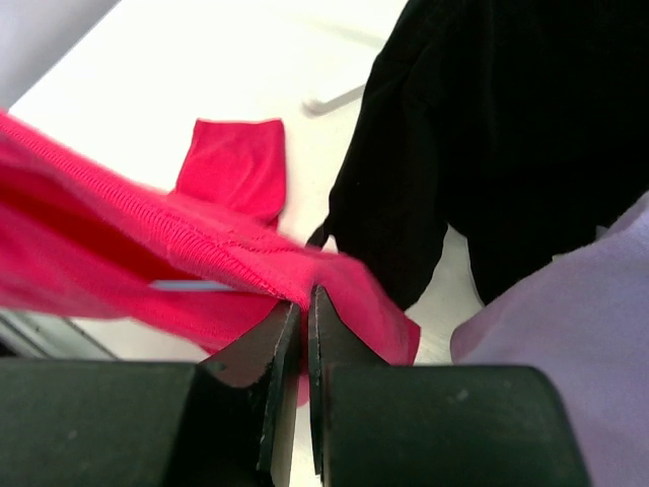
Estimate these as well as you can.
How much extra distance from the camera does the spot at (442, 249) have compared with the spot at (287, 280)? (Unit: inches) Leave out the unit.
12.9
How much extra distance from the camera does the spot at (107, 91) have compared with the spot at (17, 470)? (Unit: inches) Leave out the unit.
23.5
How much extra distance from the camera does the spot at (299, 21) have compared with the spot at (287, 145)? (Unit: inches) Leave out the unit.
3.5
Can you tell how far the spot at (49, 106) is from the camera? (Unit: inches) Leave out the unit.
24.8
how far away is the spot at (287, 145) from the spot at (287, 280)
(Unit: inches) Leave out the unit.
17.4
